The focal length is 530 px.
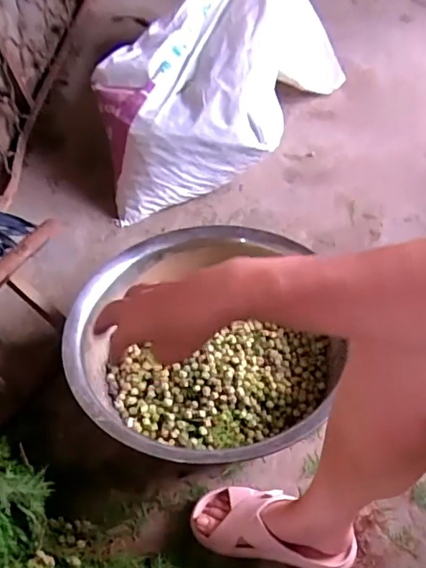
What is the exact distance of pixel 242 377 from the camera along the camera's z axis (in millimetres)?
823

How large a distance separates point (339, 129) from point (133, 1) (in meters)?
0.812

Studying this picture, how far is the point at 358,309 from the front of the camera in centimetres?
37.0

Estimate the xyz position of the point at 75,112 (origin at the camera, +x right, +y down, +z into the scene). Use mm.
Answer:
(-360, -451, 1536)

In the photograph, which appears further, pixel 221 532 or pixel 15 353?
pixel 15 353

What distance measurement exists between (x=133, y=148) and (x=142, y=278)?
0.348 m

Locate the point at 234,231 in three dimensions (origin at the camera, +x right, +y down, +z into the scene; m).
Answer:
(0.040, -0.090, 0.959)

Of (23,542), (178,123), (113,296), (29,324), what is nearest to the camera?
(23,542)

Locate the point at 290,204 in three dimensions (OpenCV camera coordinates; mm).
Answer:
(174, -173, 1204)

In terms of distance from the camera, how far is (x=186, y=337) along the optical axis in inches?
15.76

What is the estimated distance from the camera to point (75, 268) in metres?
1.117

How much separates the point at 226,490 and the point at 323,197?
2.356 feet

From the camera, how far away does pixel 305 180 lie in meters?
1.274

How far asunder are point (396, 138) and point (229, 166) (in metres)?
0.484

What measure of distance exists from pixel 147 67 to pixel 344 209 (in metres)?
0.520

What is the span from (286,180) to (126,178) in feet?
1.229

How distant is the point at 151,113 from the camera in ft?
3.833

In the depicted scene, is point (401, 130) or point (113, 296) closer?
point (113, 296)

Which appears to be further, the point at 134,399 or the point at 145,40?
the point at 145,40

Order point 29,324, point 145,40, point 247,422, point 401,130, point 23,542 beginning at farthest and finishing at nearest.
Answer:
point 401,130 > point 145,40 > point 29,324 > point 247,422 > point 23,542

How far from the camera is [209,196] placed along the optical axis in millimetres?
1237

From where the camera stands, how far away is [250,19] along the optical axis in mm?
1268

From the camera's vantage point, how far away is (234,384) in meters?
0.820
